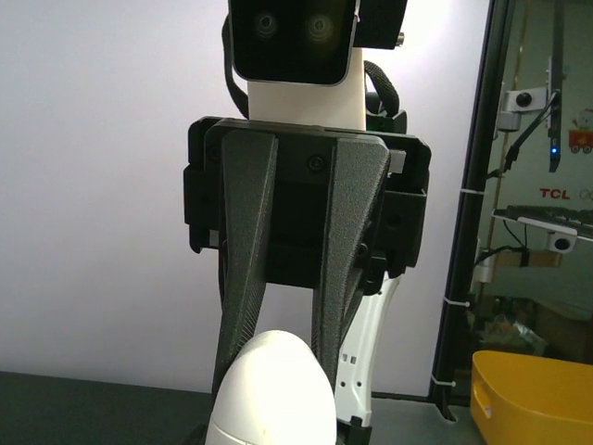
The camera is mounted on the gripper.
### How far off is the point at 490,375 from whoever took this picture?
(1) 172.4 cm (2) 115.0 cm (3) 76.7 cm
(3) 76.7 cm

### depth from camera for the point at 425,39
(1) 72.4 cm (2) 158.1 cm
(1) 72.4 cm

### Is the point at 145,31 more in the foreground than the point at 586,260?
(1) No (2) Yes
(2) Yes

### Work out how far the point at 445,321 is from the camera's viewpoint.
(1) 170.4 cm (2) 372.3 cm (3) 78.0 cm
(3) 78.0 cm

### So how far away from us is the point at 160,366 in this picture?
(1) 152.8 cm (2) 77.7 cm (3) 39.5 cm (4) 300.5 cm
(2) 77.7 cm

